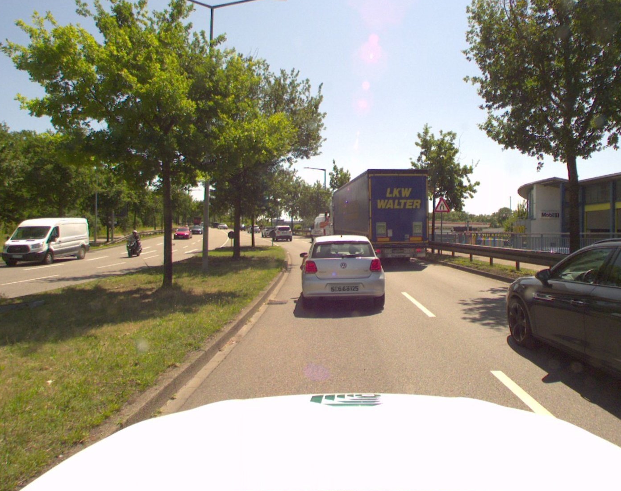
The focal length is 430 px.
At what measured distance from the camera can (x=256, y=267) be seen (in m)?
16.1

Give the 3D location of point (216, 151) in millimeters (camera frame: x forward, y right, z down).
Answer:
(10024, -2117, -2123)

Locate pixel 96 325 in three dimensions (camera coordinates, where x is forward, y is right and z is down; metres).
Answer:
(7.02, -3.29, 1.22)

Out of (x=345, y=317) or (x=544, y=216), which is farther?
(x=544, y=216)

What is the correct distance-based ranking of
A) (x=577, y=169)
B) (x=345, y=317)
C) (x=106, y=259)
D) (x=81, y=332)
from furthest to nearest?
(x=106, y=259) → (x=577, y=169) → (x=345, y=317) → (x=81, y=332)

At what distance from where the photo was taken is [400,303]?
29.9ft

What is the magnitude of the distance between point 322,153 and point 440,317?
16.1 meters

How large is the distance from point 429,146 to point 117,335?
19877 mm

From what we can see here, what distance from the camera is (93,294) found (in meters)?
10.5

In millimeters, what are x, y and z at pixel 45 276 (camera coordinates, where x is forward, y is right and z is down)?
(17200, -9928, 1134)

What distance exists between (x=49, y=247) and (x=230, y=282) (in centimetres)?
1650

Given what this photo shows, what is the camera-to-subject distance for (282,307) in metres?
8.96

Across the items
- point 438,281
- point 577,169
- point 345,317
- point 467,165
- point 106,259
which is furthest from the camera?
point 106,259

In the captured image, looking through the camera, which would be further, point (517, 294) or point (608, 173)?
point (608, 173)

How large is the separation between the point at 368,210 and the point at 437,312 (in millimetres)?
9882

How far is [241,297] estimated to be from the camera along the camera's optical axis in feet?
29.9

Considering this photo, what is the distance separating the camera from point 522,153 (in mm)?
11831

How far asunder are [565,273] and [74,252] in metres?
27.5

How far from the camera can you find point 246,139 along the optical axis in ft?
36.0

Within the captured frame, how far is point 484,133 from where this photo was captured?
42.0 feet

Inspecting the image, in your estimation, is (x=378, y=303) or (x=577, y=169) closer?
(x=378, y=303)

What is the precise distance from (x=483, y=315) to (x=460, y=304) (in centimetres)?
110

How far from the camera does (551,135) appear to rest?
11.8 m
